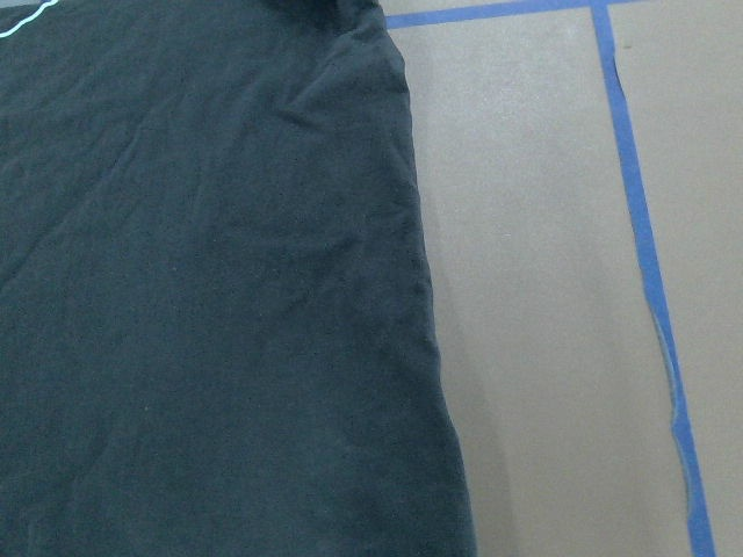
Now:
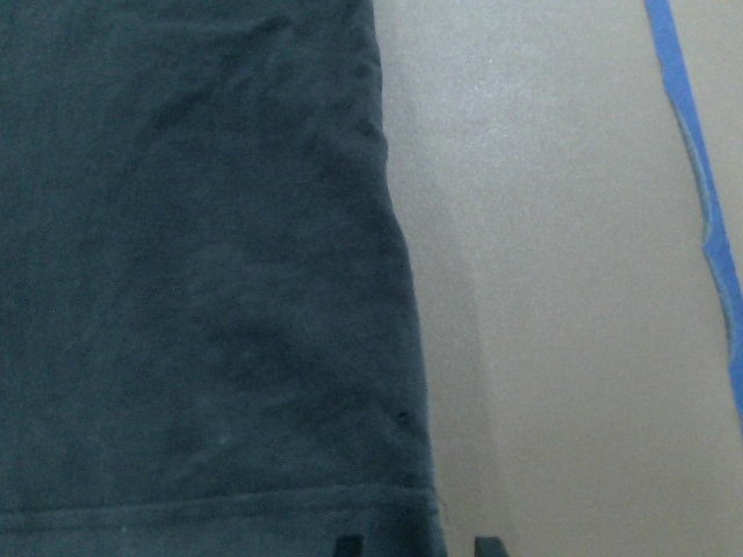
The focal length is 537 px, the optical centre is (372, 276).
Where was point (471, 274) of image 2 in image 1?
[503, 448]
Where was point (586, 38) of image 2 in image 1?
[585, 251]
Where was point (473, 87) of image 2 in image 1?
[500, 294]
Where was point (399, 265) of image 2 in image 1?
[453, 453]
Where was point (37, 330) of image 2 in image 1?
[199, 491]
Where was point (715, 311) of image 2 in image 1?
[678, 478]
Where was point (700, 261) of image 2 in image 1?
[668, 439]
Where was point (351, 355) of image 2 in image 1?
[422, 520]
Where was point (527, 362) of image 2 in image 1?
[544, 517]
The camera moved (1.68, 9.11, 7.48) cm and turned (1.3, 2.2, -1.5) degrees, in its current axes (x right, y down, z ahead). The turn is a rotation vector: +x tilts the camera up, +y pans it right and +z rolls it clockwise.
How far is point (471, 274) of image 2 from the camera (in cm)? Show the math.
Same point in image 1: (503, 448)
Lens distortion: small
With the camera's turn undone = (503, 448) rotated by (-1.3, -2.2, 1.5) degrees = (478, 463)
Shift in y = 463 - 274 = 189 px
Pixels from centre = 463 - 276 = 187 px
Depth = (focal length * move down - pixels from centre * move ahead) / shift = (537 * 9.11 - 187 * 7.48) / 189 = (4892.07 - 1398.76) / 189 = 3493.31 / 189 = 18.5 cm
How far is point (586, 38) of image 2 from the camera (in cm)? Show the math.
Same point in image 1: (585, 251)
Lens distortion: small
With the camera's turn undone = (585, 251) rotated by (-1.3, -2.2, 1.5) degrees = (562, 269)
Shift in y = 269 - 38 = 231 px
Pixels from centre = 269 - 276 = -7 px
Depth = (focal length * move down - pixels from centre * move ahead) / shift = (537 * 9.11 - (-7) * 7.48) / 231 = (4892.07 - (-52.36)) / 231 = 4944.43 / 231 = 21.4 cm
